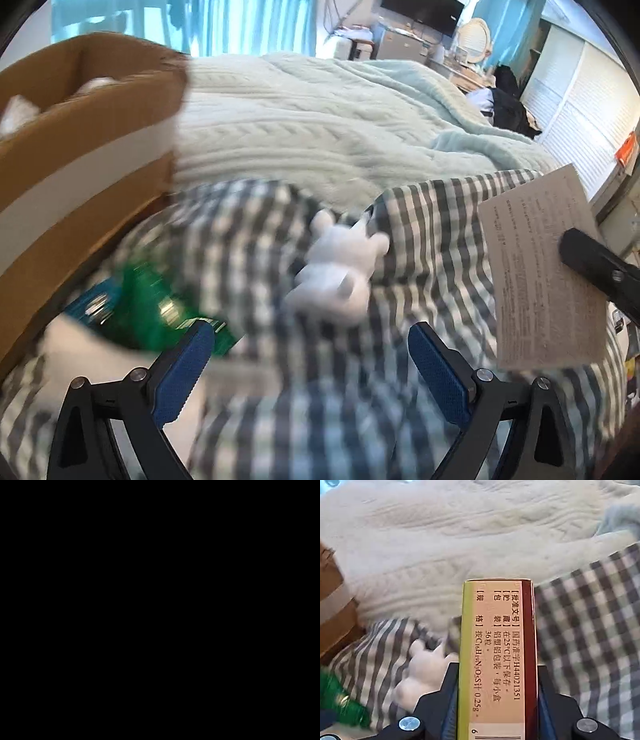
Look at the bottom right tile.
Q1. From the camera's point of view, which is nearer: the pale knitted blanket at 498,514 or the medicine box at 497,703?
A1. The medicine box.

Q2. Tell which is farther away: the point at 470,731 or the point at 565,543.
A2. The point at 565,543.

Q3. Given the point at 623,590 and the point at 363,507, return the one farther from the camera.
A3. The point at 363,507.

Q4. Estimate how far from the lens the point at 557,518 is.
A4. 37.0 cm.

